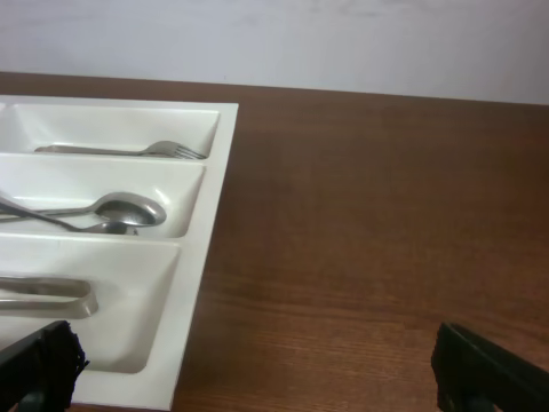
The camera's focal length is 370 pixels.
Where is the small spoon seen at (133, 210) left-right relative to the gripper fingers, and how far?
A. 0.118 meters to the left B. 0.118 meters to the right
A. 0.118 meters to the left
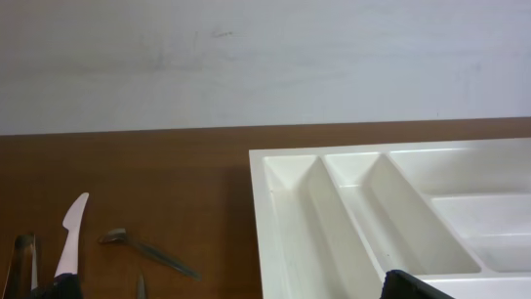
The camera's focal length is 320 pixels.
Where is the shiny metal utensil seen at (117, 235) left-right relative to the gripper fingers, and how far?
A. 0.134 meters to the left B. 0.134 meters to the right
A. 0.134 meters to the left
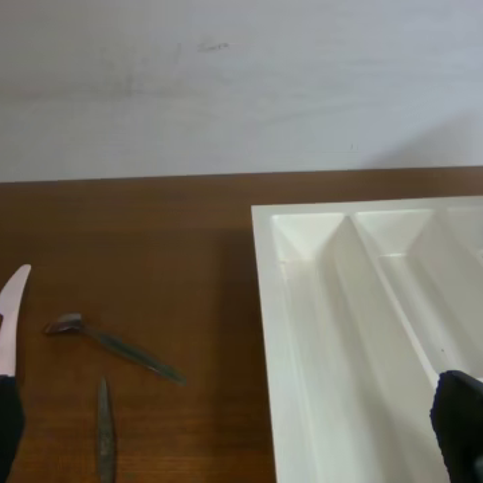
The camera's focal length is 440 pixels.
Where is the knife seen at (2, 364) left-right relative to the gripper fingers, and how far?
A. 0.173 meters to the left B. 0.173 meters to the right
A. 0.173 meters to the left
